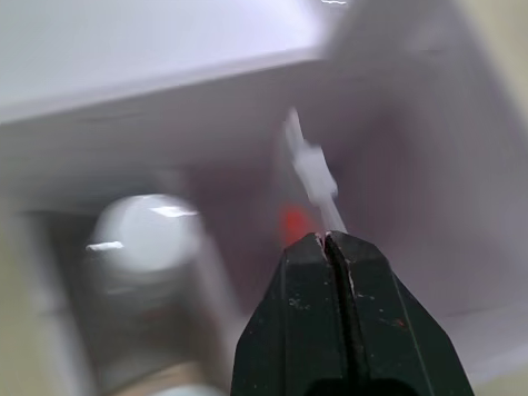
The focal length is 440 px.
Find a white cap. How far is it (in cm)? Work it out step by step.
Pixel: (148, 235)
Edge pixels: (119, 200), (173, 269)
Span in pixels = √((173 − 119)² + (269 − 200)²) = 88 px
Real span ≈ 2.4 cm
Distance from the camera = focal length × real span ÷ span in pixels = 440 × 2.4 ÷ 88 = 12.0 cm
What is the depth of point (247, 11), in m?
0.144
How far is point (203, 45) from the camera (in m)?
0.133
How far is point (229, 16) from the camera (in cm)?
14.1
